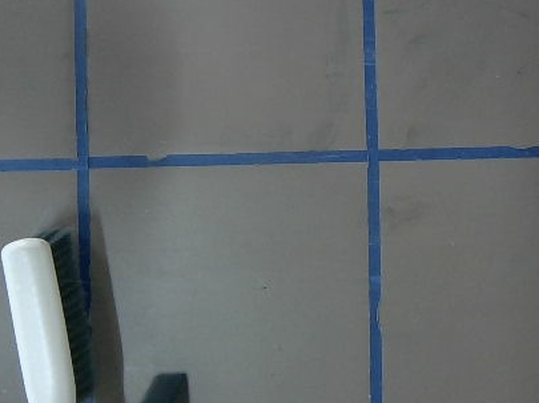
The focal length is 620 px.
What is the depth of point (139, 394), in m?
0.519
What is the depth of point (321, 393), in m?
0.518
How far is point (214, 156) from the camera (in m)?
0.516
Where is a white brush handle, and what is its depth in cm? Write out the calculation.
Pixel: (28, 264)
Endpoints: (20, 357), (68, 349)
Apparent size = sqrt((68 - 20)^2 + (357 - 349)^2) = 49 px
Actual size: about 3.7 cm
Distance = focal length * actual size / apparent size = 620 * 3.7 / 49 = 46.8 cm
